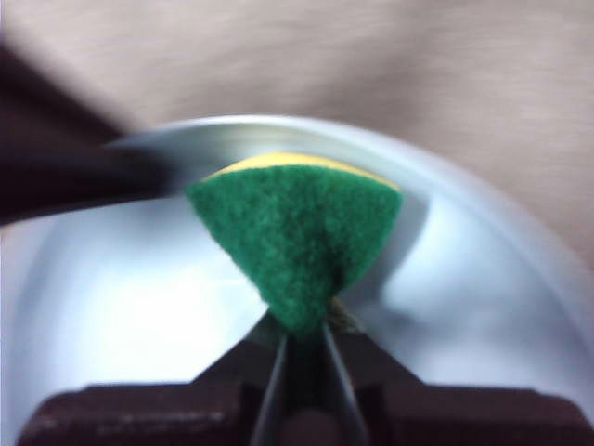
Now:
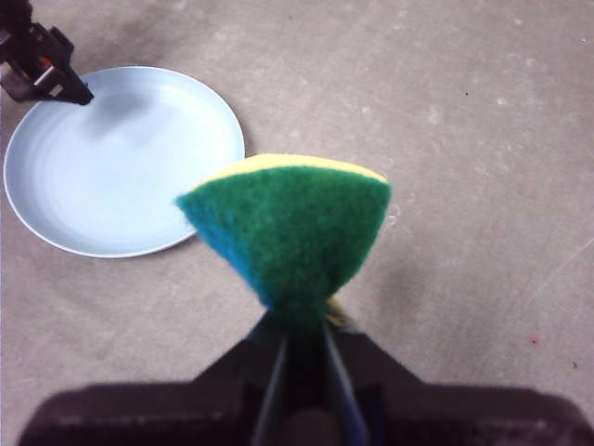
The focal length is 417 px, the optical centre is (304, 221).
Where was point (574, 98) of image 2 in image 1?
out of view
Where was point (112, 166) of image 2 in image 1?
hidden
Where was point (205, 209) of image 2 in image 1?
moved
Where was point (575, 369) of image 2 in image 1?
out of view
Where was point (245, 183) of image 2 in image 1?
moved
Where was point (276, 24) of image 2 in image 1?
out of view
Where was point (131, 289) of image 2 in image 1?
hidden
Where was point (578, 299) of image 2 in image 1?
out of view
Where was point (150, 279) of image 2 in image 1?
hidden
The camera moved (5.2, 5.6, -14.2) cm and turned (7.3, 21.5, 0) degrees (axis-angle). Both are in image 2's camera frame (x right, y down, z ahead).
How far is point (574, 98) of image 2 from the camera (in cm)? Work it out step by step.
Match in image 1: out of view, so can't triangulate
Estimated depth ≈ 49.4 cm
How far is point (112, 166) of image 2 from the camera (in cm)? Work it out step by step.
Match in image 1: hidden, so can't triangulate
Estimated depth ≈ 38.2 cm
